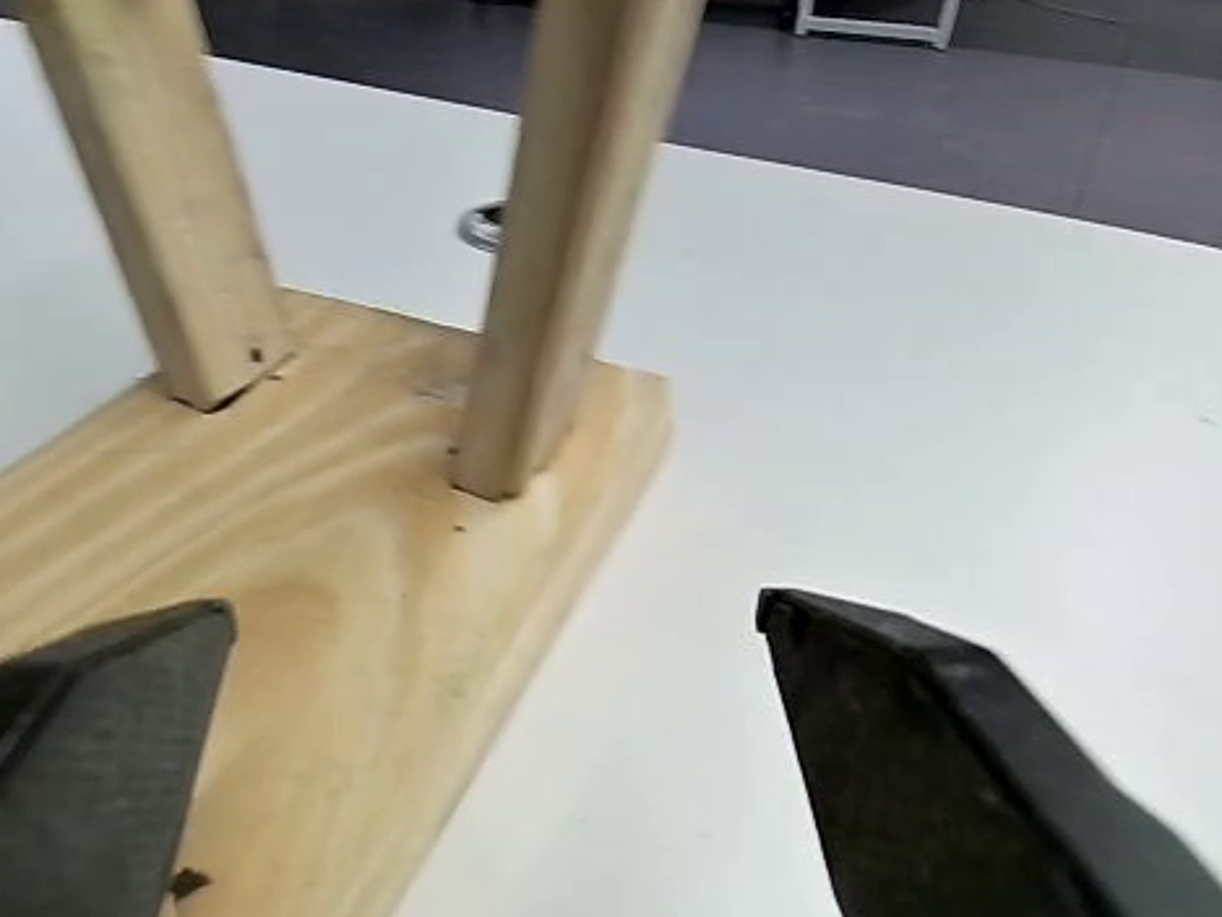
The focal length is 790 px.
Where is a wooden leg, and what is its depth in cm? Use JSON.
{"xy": [118, 40], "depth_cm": 16.3}
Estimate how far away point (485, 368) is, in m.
0.16
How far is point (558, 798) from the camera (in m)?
0.15
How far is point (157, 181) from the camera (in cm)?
17.8
